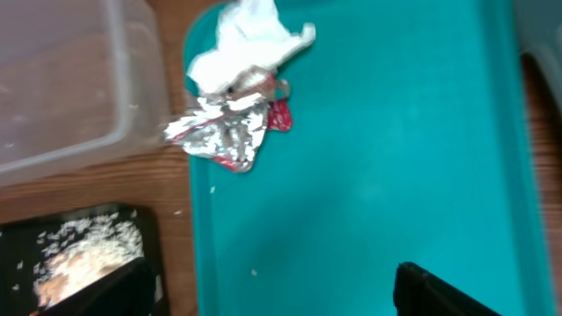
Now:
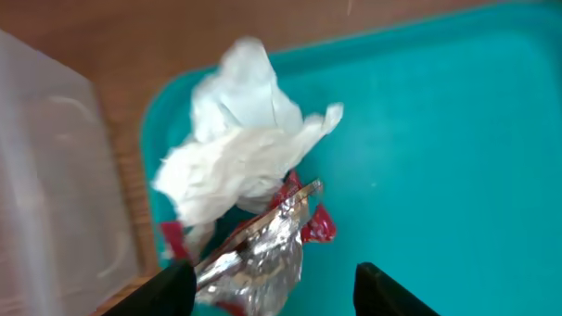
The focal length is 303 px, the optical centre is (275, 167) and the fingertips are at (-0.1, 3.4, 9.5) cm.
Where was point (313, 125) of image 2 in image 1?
[294, 38]
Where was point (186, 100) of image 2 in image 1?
[215, 24]
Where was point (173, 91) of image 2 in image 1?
[207, 16]
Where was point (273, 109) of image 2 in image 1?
[271, 30]
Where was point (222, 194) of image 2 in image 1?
[227, 77]
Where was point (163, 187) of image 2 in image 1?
[194, 74]
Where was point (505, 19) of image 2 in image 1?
out of view
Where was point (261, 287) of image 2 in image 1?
[238, 145]
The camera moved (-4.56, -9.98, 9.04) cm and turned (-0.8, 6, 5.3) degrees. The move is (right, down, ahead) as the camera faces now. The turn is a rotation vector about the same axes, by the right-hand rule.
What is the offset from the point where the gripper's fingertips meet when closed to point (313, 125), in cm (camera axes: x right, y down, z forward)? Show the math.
In image 1: (294, 38)
Lens distortion: small
Without the rotation = (294, 38) rotated by (0.8, -6, -5.3) degrees = (250, 33)
Parallax in y = 33 - 125 = -92 px
Pixels from centre = 33 - 167 = -134 px
Depth = (focal length * move down - pixels from centre * move ahead) / parallax = (303 * (-9.98) - (-134) * 9.04) / (-92) = (-3023.94 - (-1211.36)) / (-92) = -1812.58 / (-92) = 19.7 cm
Right of the camera = (x - centre x) * depth / focal length = (313 - 275) * 19.7 / 303 = 2.5 cm
Down from the camera = (y - centre y) * depth / focal length = (125 - 167) * 19.7 / 303 = -2.7 cm
Offset = (right, down, depth) - fingertips = (2.5, -2.7, 19.7) - (-0.1, 3.4, 9.5) = (2.6, -6.1, 10.2) cm
Between the fingers? no
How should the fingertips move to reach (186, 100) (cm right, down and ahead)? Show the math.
In image 1: (215, 24)
Lens distortion: small
Without the rotation = (215, 24) rotated by (0.8, -6, -5.3) degrees = (167, 22)
Parallax in y = 22 - 100 = -78 px
Pixels from centre = 22 - 167 = -145 px
Depth = (focal length * move down - pixels from centre * move ahead) / parallax = (303 * (-9.98) - (-145) * 9.04) / (-78) = (-3023.94 - (-1310.8)) / (-78) = -1713.14 / (-78) = 22.0 cm
Right of the camera = (x - centre x) * depth / focal length = (186 - 275) * 22.0 / 303 = -6.5 cm
Down from the camera = (y - centre y) * depth / focal length = (100 - 167) * 22.0 / 303 = -4.9 cm
Offset = (right, down, depth) - fingertips = (-6.5, -4.9, 22.0) - (-0.1, 3.4, 9.5) = (-6.4, -8.3, 12.5) cm
Between the fingers? no
